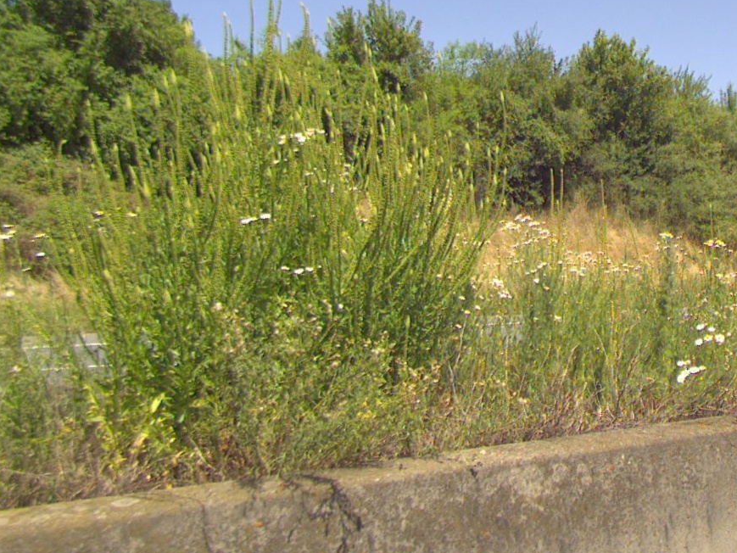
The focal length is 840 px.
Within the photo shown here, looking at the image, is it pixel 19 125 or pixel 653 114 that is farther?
pixel 653 114

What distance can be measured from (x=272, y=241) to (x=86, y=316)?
2.04ft

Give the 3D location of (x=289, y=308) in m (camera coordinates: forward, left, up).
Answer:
(2.94, 0.25, -0.10)

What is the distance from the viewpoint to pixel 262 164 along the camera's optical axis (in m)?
3.11

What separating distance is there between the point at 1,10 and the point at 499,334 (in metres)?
25.8

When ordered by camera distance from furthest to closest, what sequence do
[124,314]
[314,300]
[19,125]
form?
[19,125]
[314,300]
[124,314]

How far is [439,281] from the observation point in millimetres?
3038

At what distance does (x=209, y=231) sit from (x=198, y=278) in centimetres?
39

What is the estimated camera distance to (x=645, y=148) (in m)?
32.7

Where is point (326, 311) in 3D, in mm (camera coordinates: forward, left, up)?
(2758, 125, -107)

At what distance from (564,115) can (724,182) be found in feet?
23.7

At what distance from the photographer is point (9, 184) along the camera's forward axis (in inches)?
919

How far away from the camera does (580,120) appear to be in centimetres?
3189

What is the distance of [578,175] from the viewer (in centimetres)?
3255

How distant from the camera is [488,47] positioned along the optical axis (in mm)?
32028

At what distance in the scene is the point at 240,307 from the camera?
9.53 feet

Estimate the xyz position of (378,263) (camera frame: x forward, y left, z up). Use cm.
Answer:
(295, -4, 4)

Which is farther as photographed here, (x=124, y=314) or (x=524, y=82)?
(x=524, y=82)

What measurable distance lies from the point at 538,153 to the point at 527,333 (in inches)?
1113

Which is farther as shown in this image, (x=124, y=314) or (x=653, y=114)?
(x=653, y=114)

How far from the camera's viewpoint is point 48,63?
2502 cm

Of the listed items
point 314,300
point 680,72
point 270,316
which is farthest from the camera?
point 680,72

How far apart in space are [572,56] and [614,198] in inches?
229
